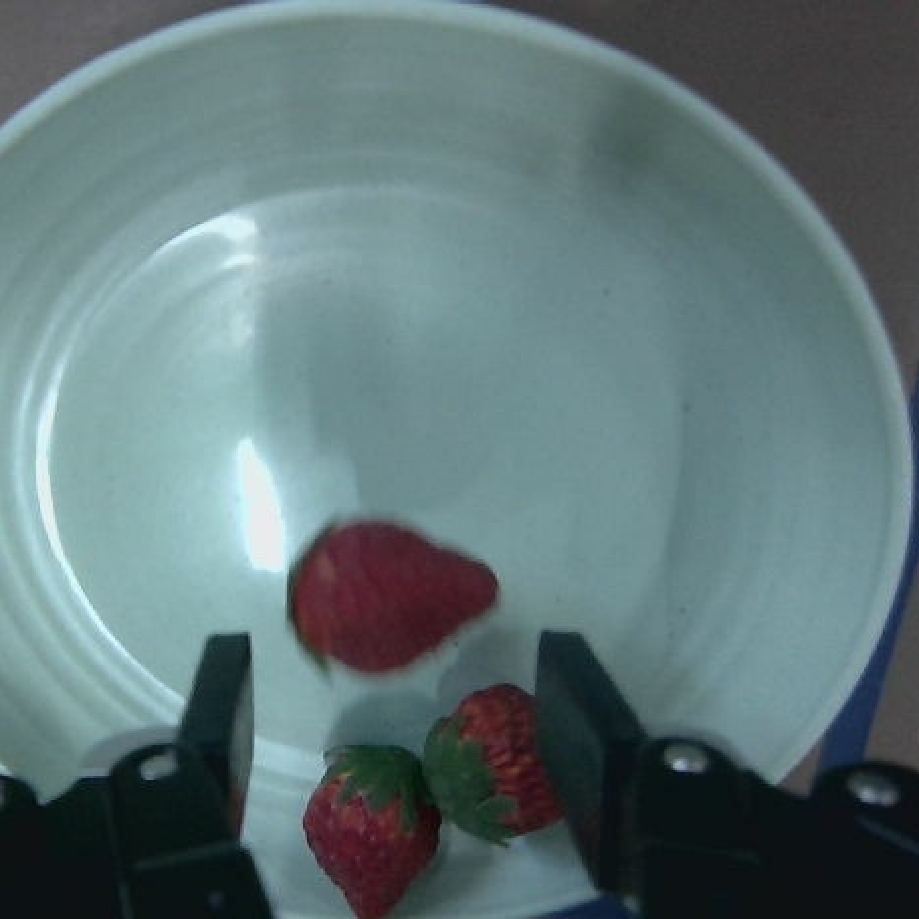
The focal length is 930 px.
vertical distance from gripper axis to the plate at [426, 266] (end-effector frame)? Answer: up by 7.2 centimetres
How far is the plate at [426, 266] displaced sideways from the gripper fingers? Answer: right by 0.6 centimetres
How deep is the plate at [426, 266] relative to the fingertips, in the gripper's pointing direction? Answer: 3.0 centimetres
